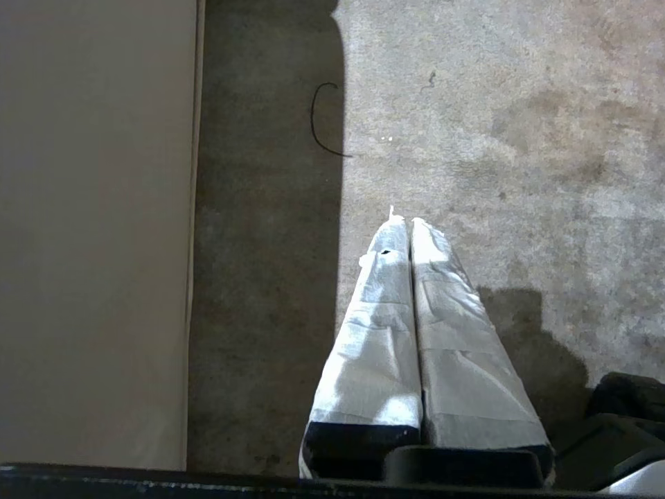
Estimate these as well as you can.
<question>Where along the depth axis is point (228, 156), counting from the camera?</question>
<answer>0.560 metres.</answer>
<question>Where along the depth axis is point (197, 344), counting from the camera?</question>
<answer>0.566 metres.</answer>
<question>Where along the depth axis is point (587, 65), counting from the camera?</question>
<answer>0.533 metres.</answer>
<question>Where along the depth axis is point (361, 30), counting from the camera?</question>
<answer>0.548 metres.</answer>
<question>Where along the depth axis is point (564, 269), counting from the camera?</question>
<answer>0.543 metres.</answer>
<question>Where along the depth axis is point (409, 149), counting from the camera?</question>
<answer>0.550 metres.</answer>
